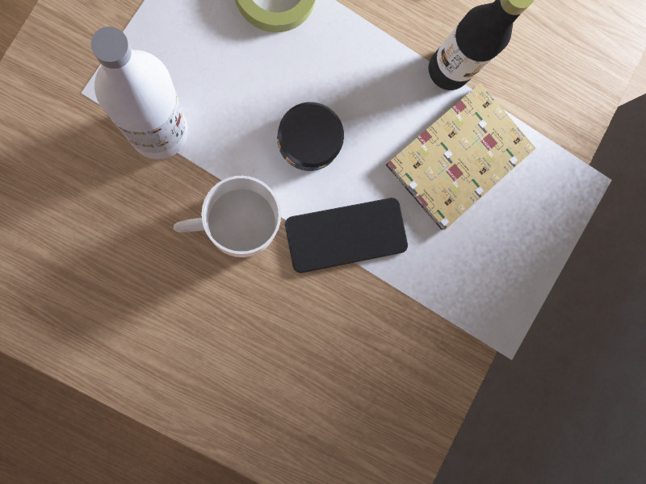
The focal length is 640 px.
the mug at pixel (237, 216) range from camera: 0.83 metres
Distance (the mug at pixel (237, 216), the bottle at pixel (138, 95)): 0.25 metres
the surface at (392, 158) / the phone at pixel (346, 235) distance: 0.12 metres
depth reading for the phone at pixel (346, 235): 0.84 metres
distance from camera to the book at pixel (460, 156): 0.86 metres
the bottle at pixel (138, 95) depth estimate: 0.61 metres
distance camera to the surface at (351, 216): 0.85 metres
